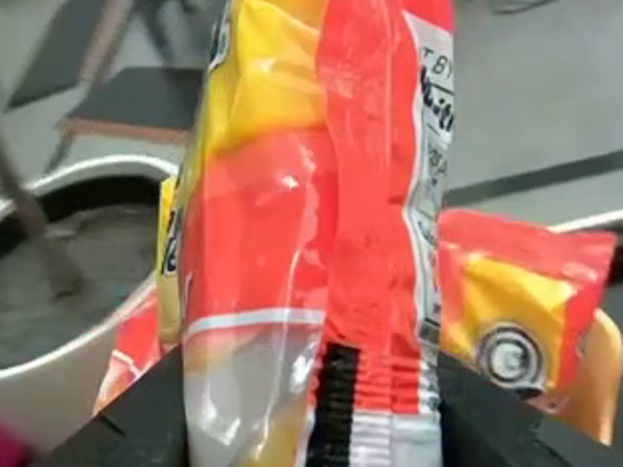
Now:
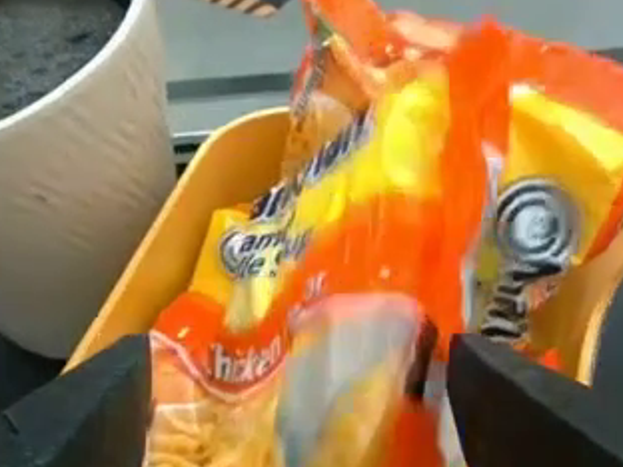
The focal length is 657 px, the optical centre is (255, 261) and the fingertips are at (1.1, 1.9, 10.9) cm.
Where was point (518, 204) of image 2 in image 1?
[492, 343]
